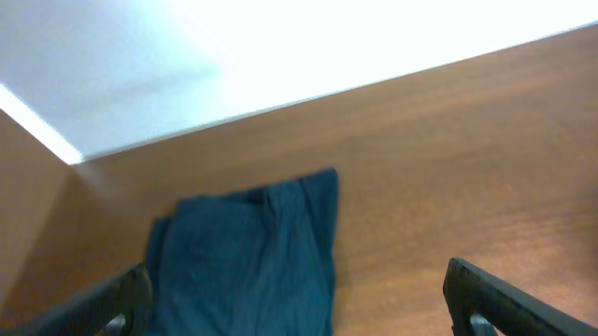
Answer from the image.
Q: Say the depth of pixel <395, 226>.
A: approx. 44.0 centimeters
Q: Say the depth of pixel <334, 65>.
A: approx. 63.5 centimeters
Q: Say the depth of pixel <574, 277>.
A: approx. 34.9 centimeters
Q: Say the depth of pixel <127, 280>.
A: approx. 8.3 centimeters
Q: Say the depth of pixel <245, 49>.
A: approx. 58.3 centimeters
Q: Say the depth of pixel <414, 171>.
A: approx. 49.4 centimeters
